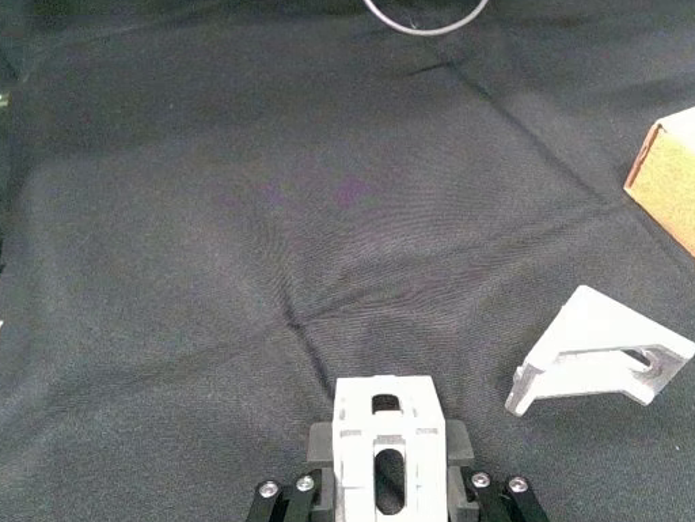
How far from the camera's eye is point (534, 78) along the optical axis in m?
0.314

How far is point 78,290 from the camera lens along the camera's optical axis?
9.01 inches

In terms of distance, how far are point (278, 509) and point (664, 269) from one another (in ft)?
0.624

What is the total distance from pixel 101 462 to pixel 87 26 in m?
0.297

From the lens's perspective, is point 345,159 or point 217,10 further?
point 217,10

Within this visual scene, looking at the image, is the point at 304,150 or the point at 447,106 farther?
the point at 447,106

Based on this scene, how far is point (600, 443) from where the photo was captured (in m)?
0.185

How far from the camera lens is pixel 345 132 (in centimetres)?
28.6

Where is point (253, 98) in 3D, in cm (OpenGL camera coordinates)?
(-5.4, 9.3, -30.5)

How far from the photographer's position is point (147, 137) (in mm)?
287

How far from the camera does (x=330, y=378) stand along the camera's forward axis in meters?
0.202

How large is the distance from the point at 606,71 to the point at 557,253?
0.151m

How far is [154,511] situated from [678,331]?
0.205 m

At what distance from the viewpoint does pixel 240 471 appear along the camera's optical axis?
182mm

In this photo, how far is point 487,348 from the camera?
208 millimetres

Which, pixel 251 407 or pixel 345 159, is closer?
pixel 251 407

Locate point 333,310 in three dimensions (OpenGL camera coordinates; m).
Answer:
(-0.006, -0.020, -0.220)

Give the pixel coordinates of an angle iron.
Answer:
(386, 473)
